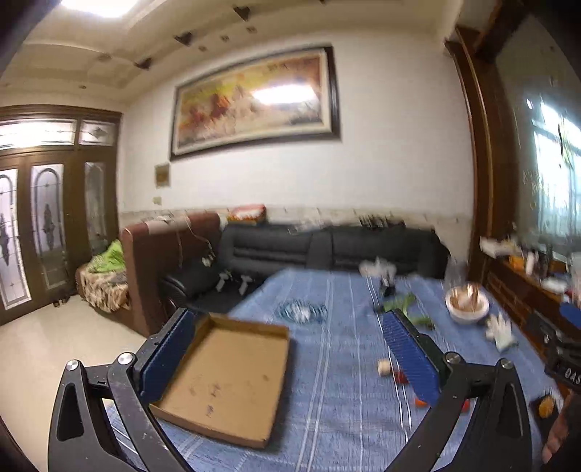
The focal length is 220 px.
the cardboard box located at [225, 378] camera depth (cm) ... 35.4
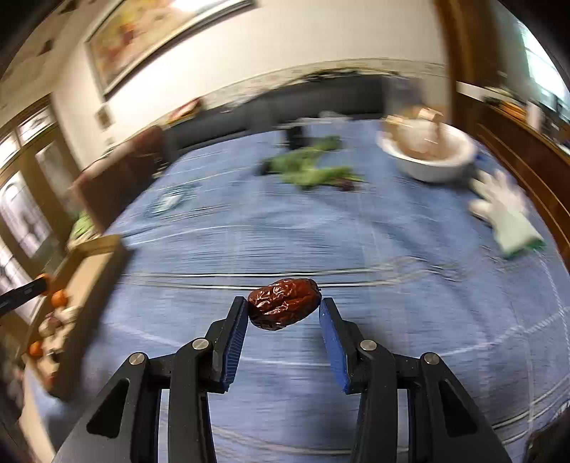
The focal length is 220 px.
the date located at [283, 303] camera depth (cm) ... 11.8
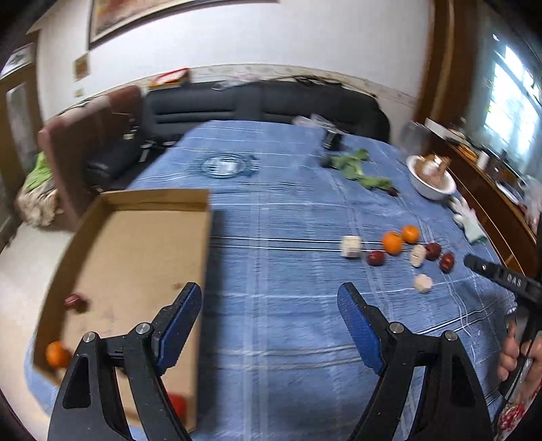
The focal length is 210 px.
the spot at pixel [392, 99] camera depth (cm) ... 118.4
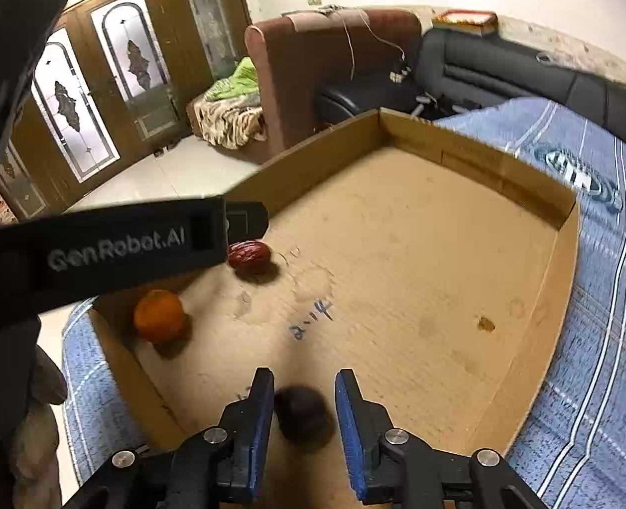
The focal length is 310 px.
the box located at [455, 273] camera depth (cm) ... 17.6
